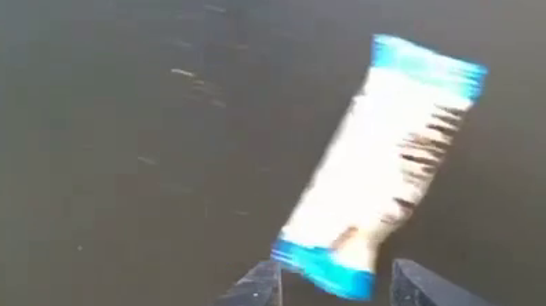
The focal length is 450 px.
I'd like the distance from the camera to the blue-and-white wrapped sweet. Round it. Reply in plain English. From the viewpoint of this photo, the blue-and-white wrapped sweet is 16cm away.
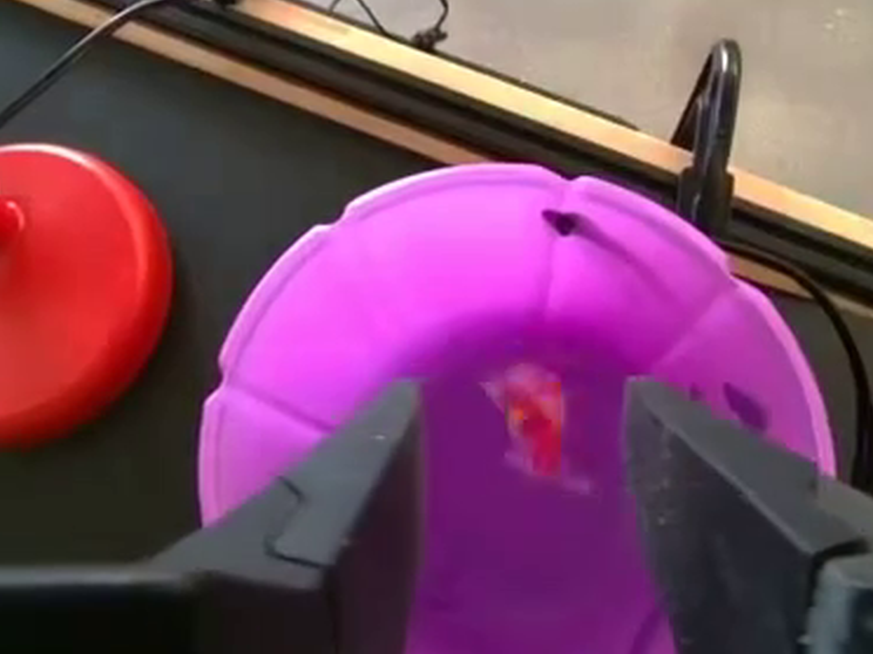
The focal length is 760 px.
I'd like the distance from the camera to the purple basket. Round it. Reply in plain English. From the viewpoint of this photo, the purple basket is 34cm away.
